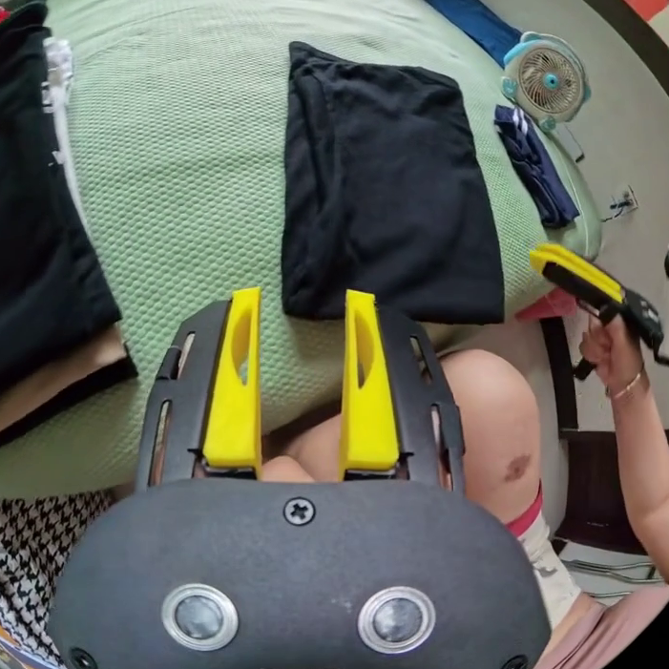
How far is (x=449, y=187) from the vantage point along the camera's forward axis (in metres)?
0.357

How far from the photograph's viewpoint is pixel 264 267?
25.9cm

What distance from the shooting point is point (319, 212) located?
277mm

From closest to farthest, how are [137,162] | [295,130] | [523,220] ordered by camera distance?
1. [137,162]
2. [295,130]
3. [523,220]

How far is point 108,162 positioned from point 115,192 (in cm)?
4.5

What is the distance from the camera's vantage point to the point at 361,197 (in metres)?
0.299

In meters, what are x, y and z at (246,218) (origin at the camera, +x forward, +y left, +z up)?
(0.250, 0.090, 0.119)

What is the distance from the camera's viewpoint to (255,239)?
0.832 feet

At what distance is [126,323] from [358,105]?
16.74 inches

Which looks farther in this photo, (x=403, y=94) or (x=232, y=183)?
(x=403, y=94)

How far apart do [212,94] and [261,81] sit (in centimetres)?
8.1

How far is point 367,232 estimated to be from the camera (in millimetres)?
298

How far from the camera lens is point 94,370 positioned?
0.161 metres

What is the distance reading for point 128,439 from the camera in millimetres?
205

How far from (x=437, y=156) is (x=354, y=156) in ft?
0.540

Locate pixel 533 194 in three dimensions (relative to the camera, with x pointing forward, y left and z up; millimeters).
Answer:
(461, -460, 298)

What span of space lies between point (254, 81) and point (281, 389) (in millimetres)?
414

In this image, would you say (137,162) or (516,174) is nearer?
(137,162)

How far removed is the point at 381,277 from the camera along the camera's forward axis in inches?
11.70

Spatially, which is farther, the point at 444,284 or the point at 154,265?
the point at 444,284

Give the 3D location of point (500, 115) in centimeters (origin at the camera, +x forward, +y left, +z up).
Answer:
(44.5, -42.3, 50.9)

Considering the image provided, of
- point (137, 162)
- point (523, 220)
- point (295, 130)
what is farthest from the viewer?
point (523, 220)

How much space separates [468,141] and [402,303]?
0.357m
